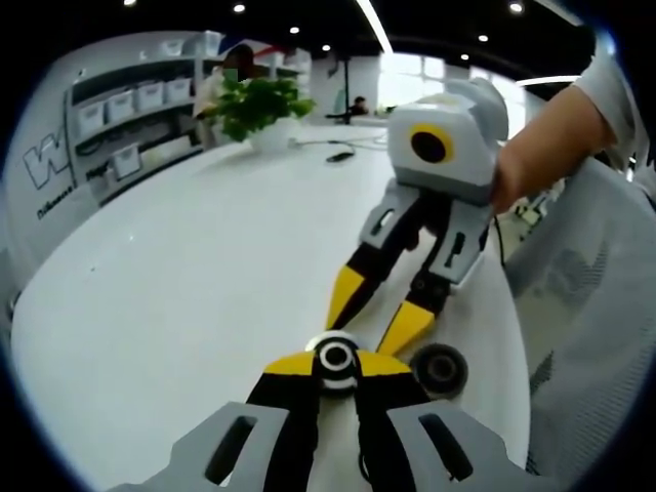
<question>Camera-to-point at (278, 70) range?</question>
<answer>2.478 m.</answer>
<question>What margin of depth does the point at (197, 159) have over the point at (315, 220)?</question>
<answer>0.518 m.</answer>
<question>How far away from the viewer does the point at (205, 180) sit?</question>
<answer>0.493 m.</answer>
